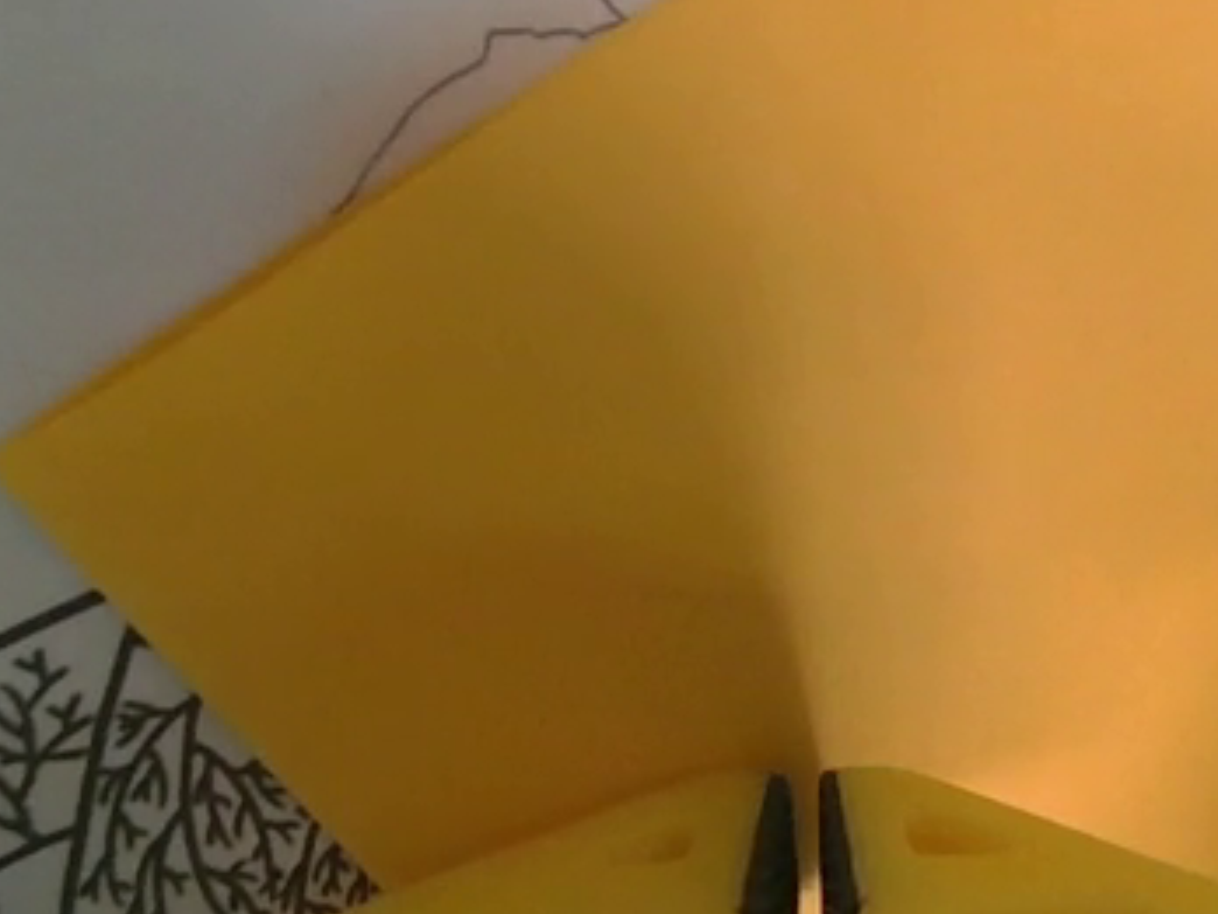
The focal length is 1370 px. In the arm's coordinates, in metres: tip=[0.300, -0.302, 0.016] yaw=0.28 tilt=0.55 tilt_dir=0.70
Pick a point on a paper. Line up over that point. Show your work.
Paper: pixel (869, 362)
Spot straight below the gripper: (795, 820)
Gap right in the picture ≈ 0.005 m
Gap up in the picture ≈ 0.033 m
Picture right, in the arm's axes = (cos(yaw), sin(yaw)) = (cos(0.28), sin(0.28)) = (0.961, 0.276)
Picture up, in the arm's axes = (-sin(yaw), cos(yaw)) = (-0.276, 0.961)
Move = gap right · picture right + gap up · picture up = 0.005 · (0.961, 0.276) + 0.033 · (-0.276, 0.961) = (-0.004, 0.033) m
Target = tip + move = (0.300, -0.302) + (-0.004, 0.033) = (0.296, -0.269) m
Distance to move = √((-0.004)² + 0.033²) = 0.033 m
Lined up to begin with (within 0.02 m)? 0.033 ≥ 0.02, so no
